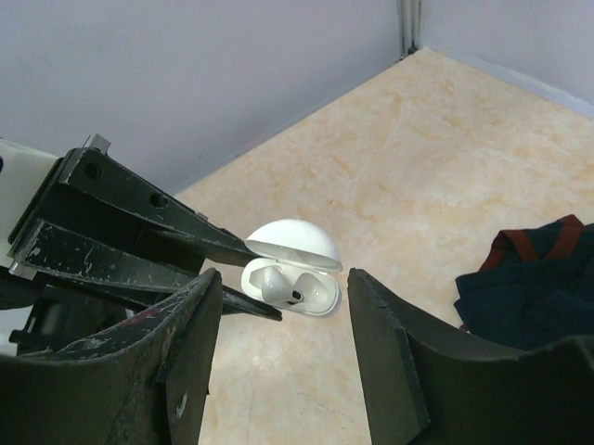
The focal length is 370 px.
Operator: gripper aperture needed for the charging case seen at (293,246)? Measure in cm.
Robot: 4.3 cm.
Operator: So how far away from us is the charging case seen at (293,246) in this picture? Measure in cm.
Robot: 15.8 cm.
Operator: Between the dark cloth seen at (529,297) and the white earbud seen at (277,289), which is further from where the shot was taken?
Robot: The dark cloth.
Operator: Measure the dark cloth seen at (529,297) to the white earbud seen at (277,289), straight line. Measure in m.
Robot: 0.332 m.
